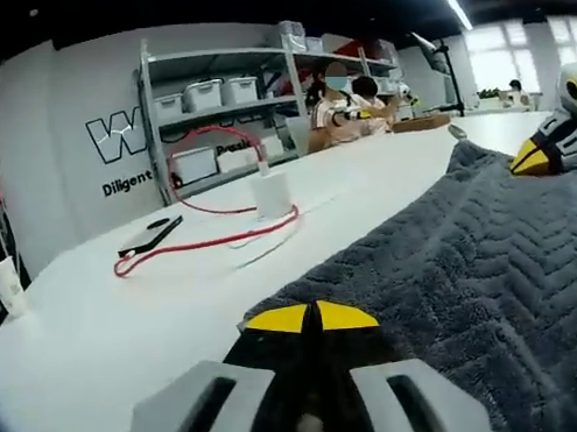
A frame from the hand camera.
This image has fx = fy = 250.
* **larger camera distance the spot at (419,61) or the spot at (433,326):** The spot at (419,61).
* **the spot at (232,124) to the spot at (419,61) dist:** 411 centimetres.
* **estimated depth of the spot at (280,101):** 221 centimetres.
* **nearer of the spot at (400,49) and the spot at (232,124):** The spot at (232,124).
* **depth to the spot at (125,160):** 193 centimetres.
* **lens-to-spot at (134,342) distance:** 14 centimetres.
